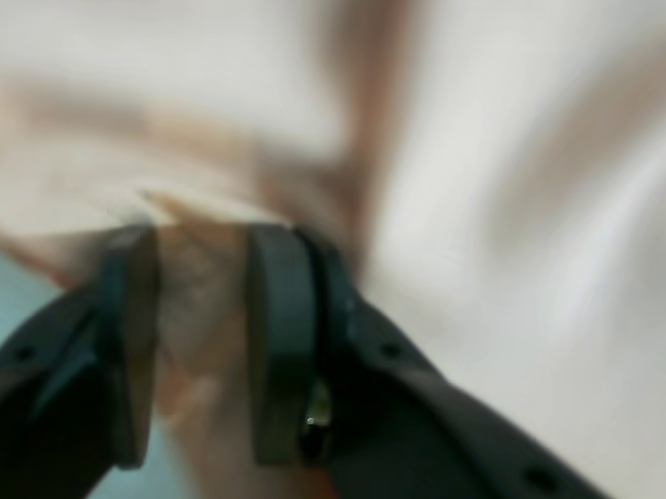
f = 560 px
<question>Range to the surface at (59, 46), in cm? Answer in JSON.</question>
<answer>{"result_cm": 11.3}</answer>
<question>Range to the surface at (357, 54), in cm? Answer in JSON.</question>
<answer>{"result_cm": 12.6}</answer>
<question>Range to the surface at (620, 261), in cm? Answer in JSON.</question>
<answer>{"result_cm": 14.2}</answer>
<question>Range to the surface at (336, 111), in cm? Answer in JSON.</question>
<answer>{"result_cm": 12.7}</answer>
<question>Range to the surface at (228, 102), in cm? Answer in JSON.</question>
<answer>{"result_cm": 12.2}</answer>
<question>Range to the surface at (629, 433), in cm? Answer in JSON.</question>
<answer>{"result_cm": 14.9}</answer>
